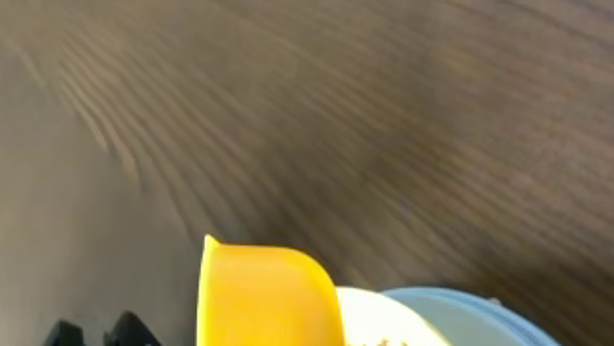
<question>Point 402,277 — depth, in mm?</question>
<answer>I'd say 310 mm.</answer>
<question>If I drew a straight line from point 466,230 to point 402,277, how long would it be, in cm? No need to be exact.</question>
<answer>~4 cm</answer>
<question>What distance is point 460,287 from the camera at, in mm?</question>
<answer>293 mm, roughly.</answer>
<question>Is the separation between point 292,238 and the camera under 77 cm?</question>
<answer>Yes</answer>
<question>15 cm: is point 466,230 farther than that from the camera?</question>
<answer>Yes</answer>
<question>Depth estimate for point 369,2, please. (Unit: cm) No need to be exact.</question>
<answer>It's 38 cm away.</answer>
